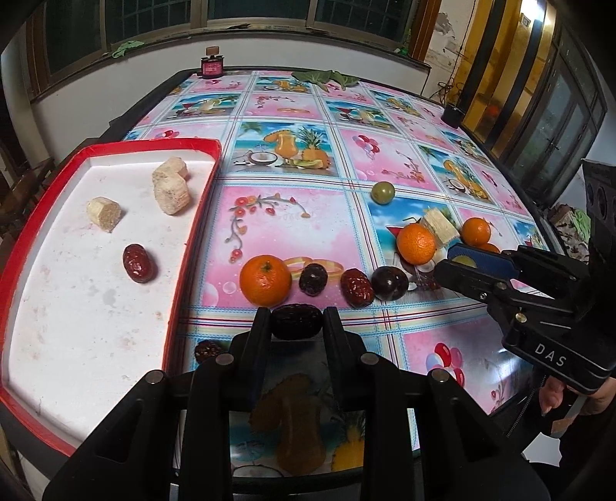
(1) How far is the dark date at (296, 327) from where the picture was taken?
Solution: Approximately 11.6 centimeters
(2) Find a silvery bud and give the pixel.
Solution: No silvery bud in this image
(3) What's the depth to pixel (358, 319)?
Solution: Approximately 16.1 centimeters
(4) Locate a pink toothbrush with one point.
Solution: Not in the image
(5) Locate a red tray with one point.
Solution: (192, 231)
